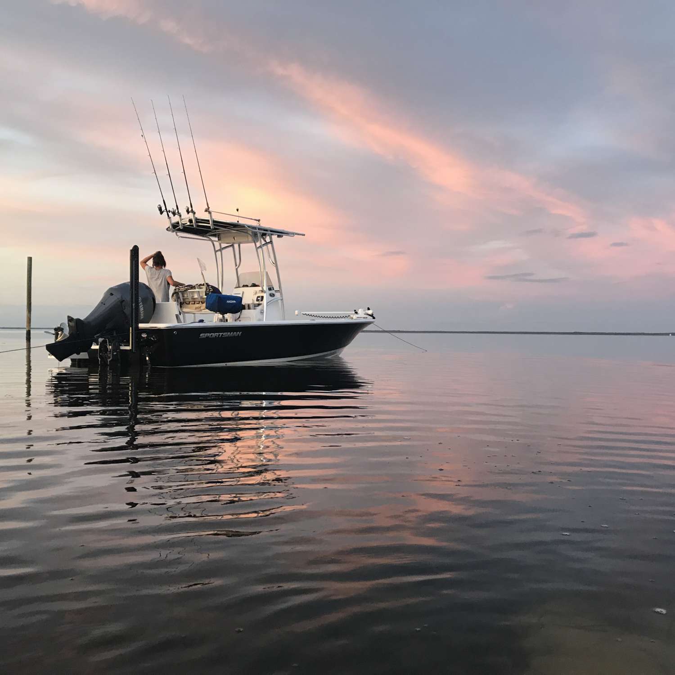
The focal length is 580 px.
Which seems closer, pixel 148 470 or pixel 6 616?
pixel 6 616

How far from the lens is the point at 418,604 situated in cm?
296

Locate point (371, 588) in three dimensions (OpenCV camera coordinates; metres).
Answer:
(0.19, 1.35, 3.12)

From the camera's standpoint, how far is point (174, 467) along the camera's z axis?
5.78 m

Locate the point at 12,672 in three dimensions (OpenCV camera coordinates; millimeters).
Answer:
(-1302, 1340, 2316)

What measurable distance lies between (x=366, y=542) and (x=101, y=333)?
17.3m

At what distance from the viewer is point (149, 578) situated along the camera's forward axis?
3162 mm

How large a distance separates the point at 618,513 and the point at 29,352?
31718mm

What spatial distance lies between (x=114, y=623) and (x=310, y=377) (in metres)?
13.8

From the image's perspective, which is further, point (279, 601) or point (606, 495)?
point (606, 495)

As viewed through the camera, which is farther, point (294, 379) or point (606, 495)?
point (294, 379)

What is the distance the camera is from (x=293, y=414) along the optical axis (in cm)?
971

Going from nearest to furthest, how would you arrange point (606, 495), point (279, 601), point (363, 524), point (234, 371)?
point (279, 601), point (363, 524), point (606, 495), point (234, 371)

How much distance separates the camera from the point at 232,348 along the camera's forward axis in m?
18.4

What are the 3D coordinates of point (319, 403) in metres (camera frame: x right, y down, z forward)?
(-0.34, 1.28, 11.20)

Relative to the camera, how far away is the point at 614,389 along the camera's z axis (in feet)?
50.4

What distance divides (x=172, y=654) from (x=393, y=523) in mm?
2097

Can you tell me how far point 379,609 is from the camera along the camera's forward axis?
2.90m

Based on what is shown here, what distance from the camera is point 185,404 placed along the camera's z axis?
10648 millimetres

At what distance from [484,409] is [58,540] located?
28.4 ft

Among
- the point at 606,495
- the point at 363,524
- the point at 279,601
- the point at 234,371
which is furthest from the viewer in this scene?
the point at 234,371

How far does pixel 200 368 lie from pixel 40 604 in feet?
54.0

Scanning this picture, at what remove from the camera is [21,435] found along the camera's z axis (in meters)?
7.34
